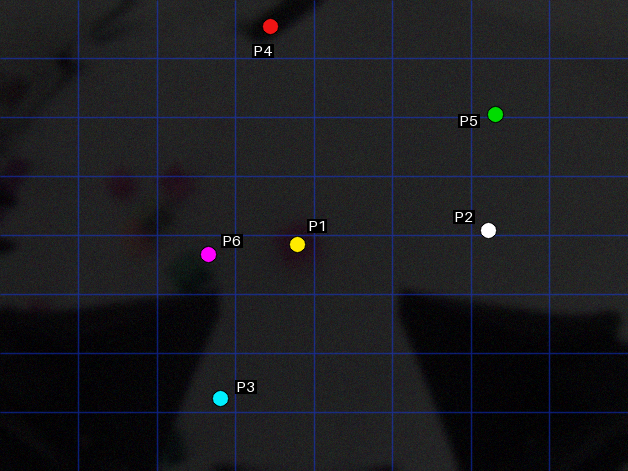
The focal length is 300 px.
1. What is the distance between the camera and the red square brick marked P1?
24.5 cm
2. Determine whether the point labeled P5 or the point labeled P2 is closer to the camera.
the point labeled P2
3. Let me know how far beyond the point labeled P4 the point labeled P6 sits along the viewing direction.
12.0 cm
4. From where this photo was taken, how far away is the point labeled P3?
21.5 cm
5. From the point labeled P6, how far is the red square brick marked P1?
9.2 cm
